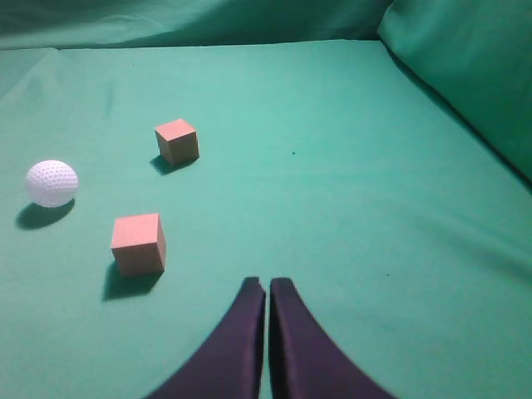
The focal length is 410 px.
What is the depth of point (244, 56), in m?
0.555
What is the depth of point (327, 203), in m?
0.319
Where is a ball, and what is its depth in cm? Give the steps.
Location: (51, 183)
Edge pixels: (46, 160), (58, 206)
Apparent size = √((58 - 46)² + (206 - 160)²) = 48 px
True size ≈ 3.7 cm
Distance = focal length · true size / apparent size = 410 · 3.7 / 48 = 31.6 cm
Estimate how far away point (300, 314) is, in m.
0.092
